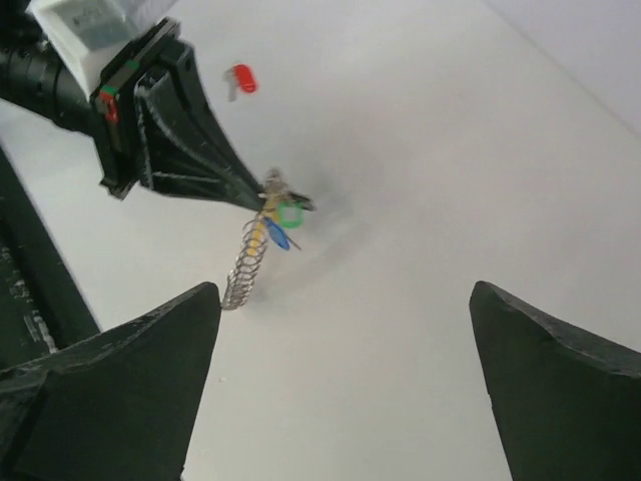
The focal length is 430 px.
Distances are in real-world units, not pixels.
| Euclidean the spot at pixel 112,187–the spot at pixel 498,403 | 269 mm |
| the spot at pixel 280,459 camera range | 388 mm |
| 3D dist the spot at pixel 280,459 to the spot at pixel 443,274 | 249 mm |
